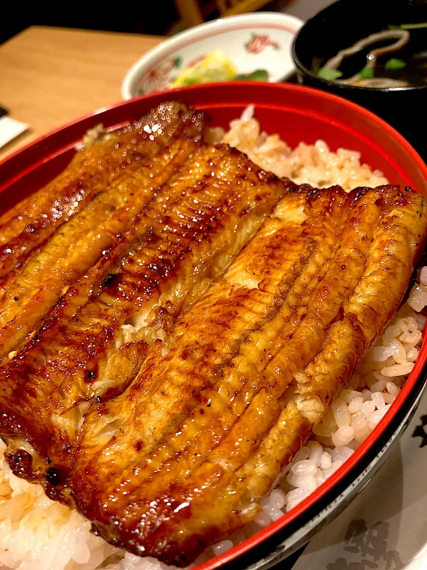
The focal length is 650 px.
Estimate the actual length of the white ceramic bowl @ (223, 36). 11.5 cm
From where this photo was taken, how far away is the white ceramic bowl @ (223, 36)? 43.0 cm
